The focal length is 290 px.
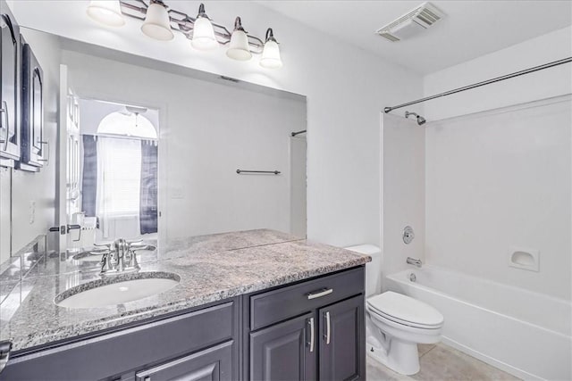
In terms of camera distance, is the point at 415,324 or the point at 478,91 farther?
the point at 478,91

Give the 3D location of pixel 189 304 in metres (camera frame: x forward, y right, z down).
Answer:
(0.94, -0.32, 0.37)

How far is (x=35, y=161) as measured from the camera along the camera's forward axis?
1.03 meters

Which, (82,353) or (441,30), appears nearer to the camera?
(82,353)

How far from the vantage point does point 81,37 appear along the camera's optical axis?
4.21ft

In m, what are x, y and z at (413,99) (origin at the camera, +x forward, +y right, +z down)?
(2.84, 1.26, -0.90)

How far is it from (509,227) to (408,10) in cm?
191

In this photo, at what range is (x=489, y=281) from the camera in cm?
250

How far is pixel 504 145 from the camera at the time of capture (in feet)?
7.98

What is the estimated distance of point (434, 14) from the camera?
6.14 feet

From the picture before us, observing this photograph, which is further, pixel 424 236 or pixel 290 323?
pixel 424 236

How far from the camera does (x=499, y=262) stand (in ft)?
8.07

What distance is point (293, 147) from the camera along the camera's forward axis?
1954mm

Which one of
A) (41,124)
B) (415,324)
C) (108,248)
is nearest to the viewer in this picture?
(41,124)

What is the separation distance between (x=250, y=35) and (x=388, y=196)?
172cm

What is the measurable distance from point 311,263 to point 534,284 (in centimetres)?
208

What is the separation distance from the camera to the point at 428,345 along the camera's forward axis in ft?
7.34

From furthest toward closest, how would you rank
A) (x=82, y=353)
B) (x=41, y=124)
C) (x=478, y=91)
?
(x=478, y=91), (x=41, y=124), (x=82, y=353)

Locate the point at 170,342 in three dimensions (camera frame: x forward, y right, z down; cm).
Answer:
(91, -37, 48)

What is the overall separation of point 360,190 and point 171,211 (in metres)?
1.50

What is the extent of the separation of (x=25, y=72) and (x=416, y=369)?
2558 millimetres

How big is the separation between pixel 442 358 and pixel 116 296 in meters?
2.19

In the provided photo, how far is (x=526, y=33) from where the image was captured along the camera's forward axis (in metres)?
2.14
